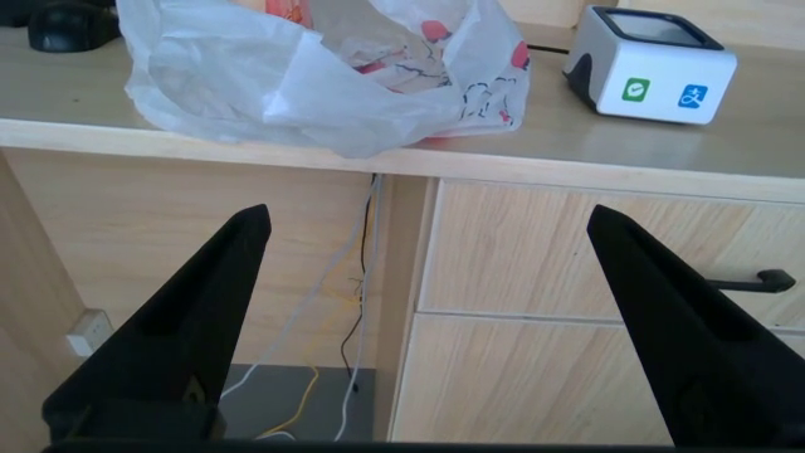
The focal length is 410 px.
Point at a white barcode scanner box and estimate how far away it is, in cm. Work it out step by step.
Position in the image: (649, 69)
Edge pixels: (569, 56), (733, 74)
Size in pixels = √((733 - 569)² + (74 - 56)²) = 165 px
True size ≈ 13.3 cm
Distance from the camera = focal length × true size / size in pixels = 410 × 13.3 / 165 = 33.0 cm
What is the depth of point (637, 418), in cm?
47.2
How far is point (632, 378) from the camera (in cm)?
42.6
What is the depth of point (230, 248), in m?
0.102
